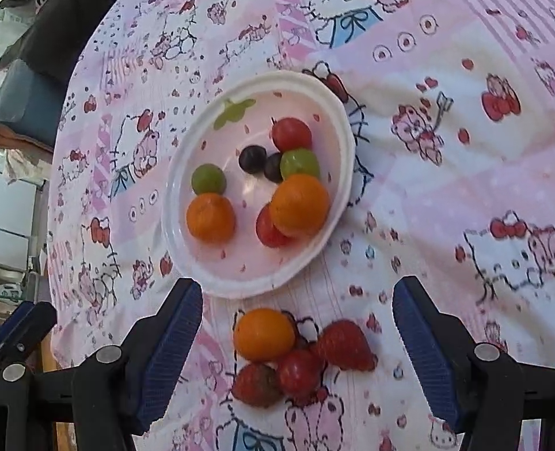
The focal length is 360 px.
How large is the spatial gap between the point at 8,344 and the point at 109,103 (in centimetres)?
43.1

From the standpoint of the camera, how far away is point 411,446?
0.16 m

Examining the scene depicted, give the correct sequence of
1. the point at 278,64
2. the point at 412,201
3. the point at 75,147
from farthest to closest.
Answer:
the point at 75,147 > the point at 278,64 > the point at 412,201

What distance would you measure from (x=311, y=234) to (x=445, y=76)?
0.14 metres

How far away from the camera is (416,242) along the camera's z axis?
0.647 feet

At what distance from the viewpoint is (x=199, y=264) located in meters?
0.30

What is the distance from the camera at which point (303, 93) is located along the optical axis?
0.28m

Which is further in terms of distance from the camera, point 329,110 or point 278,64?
point 278,64

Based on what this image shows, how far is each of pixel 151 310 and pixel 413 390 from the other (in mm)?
251

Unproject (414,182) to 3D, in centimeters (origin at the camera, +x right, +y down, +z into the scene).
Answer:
(8.8, -2.6, 21.6)

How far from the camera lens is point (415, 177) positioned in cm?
21.6

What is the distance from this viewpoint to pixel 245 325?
239 millimetres

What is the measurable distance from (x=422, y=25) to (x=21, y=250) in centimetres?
278.4

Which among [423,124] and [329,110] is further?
[329,110]

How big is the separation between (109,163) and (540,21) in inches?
19.77

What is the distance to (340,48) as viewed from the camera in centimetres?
26.3

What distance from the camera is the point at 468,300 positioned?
0.17 meters

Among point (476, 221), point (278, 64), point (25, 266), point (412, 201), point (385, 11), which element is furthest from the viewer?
point (25, 266)

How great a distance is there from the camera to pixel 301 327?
0.819 ft

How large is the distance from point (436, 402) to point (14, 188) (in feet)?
9.82

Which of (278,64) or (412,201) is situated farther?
(278,64)

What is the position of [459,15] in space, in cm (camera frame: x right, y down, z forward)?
(12.9, -14.8, 19.6)

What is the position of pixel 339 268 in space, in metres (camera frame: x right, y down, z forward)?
(0.042, 0.030, 0.239)
